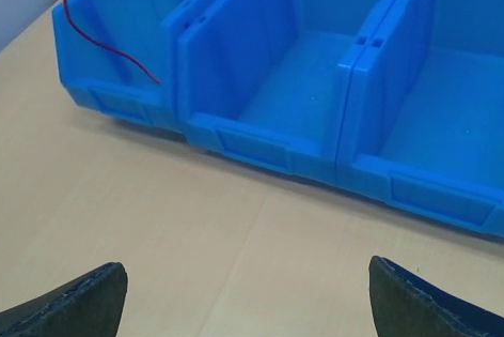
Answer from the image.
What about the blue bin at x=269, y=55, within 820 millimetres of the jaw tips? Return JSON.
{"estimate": true}
